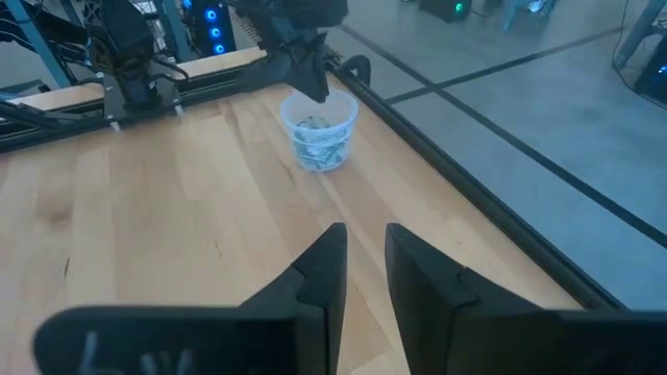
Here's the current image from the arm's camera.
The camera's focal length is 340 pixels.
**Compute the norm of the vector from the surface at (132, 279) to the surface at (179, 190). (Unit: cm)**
14.0 centimeters

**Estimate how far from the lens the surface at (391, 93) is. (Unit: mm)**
2248 millimeters

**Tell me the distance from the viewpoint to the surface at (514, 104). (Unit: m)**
2.127 meters

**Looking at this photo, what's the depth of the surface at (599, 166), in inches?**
67.4 inches

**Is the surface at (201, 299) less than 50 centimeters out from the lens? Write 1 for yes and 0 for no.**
1

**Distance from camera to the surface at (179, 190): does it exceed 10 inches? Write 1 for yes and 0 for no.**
1

